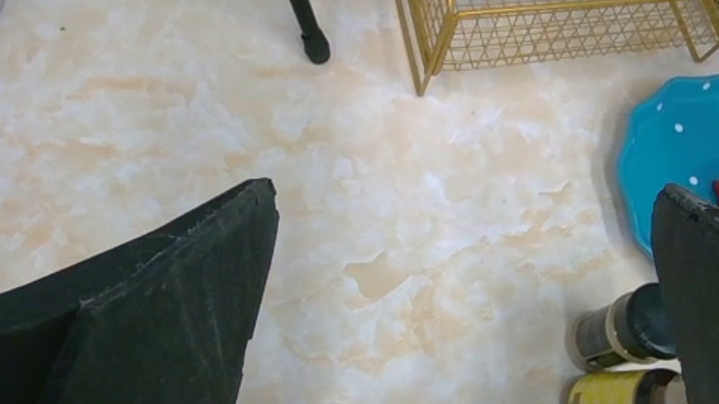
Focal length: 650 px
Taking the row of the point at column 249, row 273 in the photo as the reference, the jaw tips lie above it.
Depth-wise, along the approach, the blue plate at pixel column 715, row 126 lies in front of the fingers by 10.0 in.
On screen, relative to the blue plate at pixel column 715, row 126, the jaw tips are lower.
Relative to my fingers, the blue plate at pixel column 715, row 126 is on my right.
